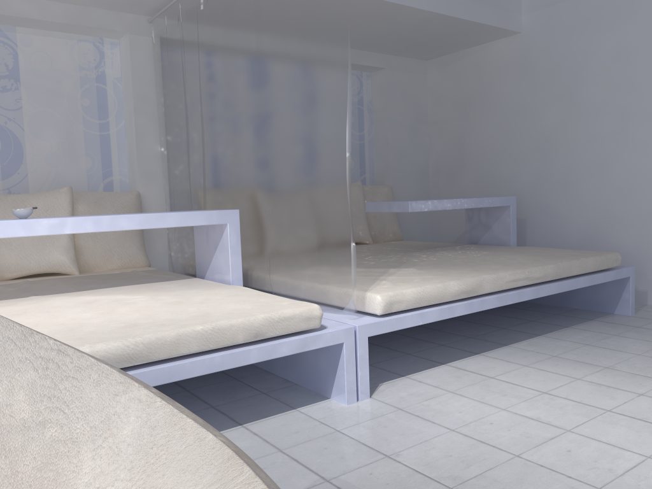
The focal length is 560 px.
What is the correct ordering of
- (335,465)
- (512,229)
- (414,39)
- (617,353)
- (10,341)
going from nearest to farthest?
(10,341)
(335,465)
(617,353)
(512,229)
(414,39)

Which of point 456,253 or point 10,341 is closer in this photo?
point 10,341

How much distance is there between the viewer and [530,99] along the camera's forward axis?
434cm

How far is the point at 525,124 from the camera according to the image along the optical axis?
4.39 meters

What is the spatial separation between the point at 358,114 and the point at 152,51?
1.92m

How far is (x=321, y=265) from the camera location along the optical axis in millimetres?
2350

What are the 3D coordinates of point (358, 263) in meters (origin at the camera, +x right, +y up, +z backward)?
(0.19, -0.11, -3.28)

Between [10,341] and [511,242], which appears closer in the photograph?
[10,341]

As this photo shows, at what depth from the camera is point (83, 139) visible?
3.64 meters

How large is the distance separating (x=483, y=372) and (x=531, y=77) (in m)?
2.75

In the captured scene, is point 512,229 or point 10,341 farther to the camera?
point 512,229

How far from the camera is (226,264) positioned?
2751 millimetres

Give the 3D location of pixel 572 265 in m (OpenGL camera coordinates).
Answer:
(1.34, -0.12, -3.06)

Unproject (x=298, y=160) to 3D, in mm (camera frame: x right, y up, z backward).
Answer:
(-115, 357, -2407)

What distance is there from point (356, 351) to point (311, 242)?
0.49 metres

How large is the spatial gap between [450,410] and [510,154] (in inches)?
117

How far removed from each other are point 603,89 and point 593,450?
297 cm

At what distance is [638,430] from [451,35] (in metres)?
3.37

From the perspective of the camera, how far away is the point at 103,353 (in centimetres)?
161

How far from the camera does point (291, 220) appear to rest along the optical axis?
98.6 inches

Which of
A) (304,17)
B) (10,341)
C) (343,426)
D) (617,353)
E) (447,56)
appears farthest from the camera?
(447,56)

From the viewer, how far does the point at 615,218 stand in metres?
3.89

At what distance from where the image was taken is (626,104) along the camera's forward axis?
377cm
